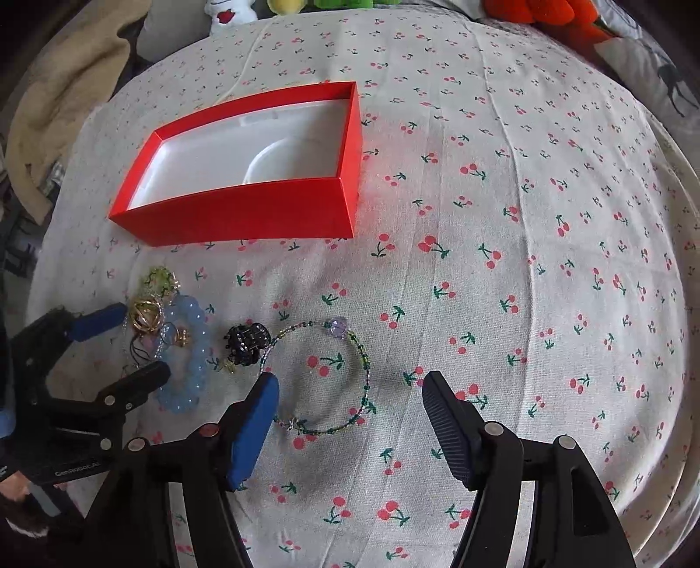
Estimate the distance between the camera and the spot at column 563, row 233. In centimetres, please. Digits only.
14.4

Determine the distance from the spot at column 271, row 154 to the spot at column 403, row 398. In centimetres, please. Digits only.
16.5

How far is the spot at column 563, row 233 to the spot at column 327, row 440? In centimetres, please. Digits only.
20.6

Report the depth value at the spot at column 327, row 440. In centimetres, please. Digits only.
12.9

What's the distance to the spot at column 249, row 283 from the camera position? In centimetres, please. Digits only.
15.8

